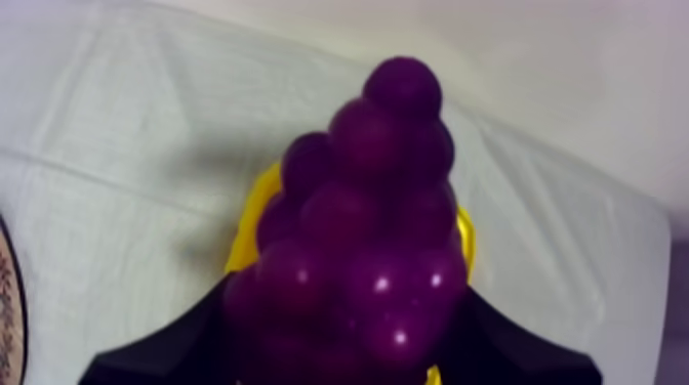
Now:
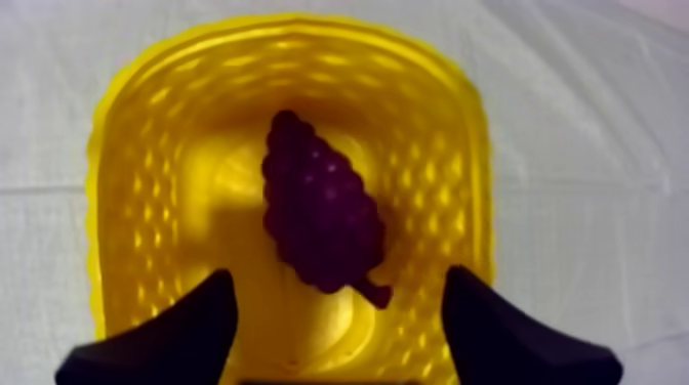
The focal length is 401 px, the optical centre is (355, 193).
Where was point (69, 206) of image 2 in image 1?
[166, 219]
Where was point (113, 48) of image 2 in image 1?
[230, 113]
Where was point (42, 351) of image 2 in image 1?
[102, 320]
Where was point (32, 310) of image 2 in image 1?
[105, 286]
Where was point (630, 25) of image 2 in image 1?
[603, 187]
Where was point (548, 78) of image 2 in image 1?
[525, 220]
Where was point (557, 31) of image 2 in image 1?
[543, 186]
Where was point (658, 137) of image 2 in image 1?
[602, 277]
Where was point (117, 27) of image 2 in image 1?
[236, 97]
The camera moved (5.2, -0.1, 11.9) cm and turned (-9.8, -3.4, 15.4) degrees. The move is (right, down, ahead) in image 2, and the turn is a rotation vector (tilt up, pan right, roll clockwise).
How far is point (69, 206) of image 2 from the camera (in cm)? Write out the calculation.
In image 1: (166, 219)
Lens distortion: too large to triangulate
Depth by eye ≈ 22.5 cm
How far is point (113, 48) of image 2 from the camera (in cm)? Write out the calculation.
In image 1: (230, 113)
Lens distortion: too large to triangulate
Depth by eye ≈ 23.6 cm
